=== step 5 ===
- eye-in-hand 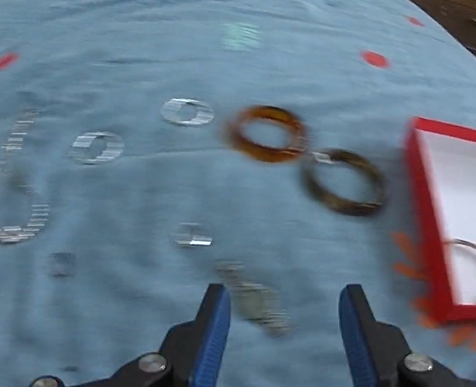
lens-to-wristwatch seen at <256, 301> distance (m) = 0.242
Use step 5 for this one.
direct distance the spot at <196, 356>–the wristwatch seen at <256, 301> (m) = 0.166
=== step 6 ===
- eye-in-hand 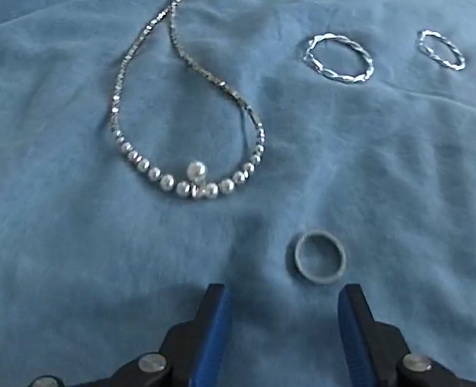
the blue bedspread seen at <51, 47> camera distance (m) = 0.165
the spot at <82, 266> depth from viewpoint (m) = 0.119
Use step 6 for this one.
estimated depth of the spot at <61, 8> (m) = 0.183
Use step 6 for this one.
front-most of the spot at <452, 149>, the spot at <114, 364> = spot at <114, 364>
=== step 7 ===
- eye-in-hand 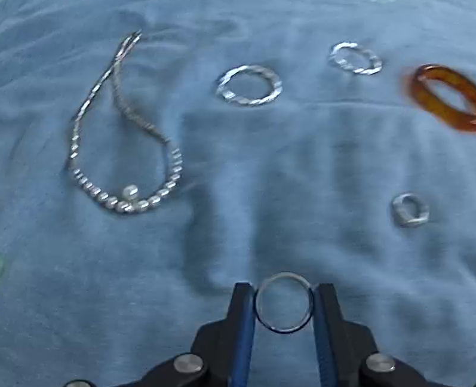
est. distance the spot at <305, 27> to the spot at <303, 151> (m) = 0.148
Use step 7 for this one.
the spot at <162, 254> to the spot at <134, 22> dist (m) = 0.216
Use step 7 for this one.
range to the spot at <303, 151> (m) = 0.210
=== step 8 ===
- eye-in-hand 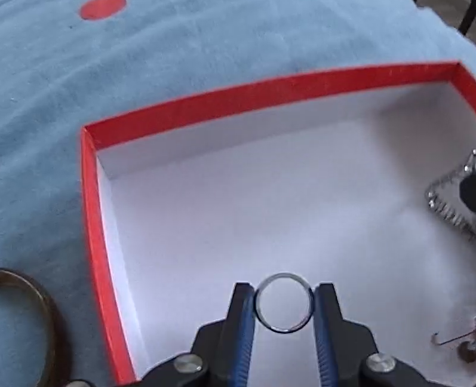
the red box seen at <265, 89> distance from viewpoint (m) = 0.161
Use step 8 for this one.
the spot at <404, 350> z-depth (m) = 0.133
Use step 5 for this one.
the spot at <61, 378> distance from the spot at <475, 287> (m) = 0.328
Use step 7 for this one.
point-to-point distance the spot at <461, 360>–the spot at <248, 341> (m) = 0.119
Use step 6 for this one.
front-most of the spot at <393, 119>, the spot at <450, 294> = spot at <450, 294>
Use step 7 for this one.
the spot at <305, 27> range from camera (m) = 0.294
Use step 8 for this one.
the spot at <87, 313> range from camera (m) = 0.139
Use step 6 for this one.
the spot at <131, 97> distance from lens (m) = 0.155
